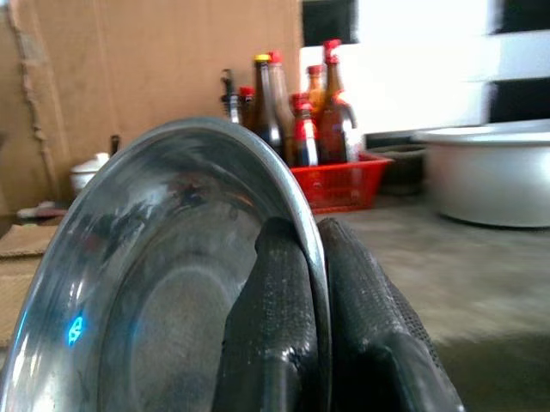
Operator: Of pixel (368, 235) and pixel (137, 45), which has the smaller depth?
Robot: pixel (368, 235)
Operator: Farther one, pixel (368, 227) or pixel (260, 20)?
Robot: pixel (260, 20)
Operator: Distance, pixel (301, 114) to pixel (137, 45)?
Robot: 40 centimeters
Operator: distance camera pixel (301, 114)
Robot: 59 centimeters
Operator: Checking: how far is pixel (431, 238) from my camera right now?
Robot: 44 centimeters
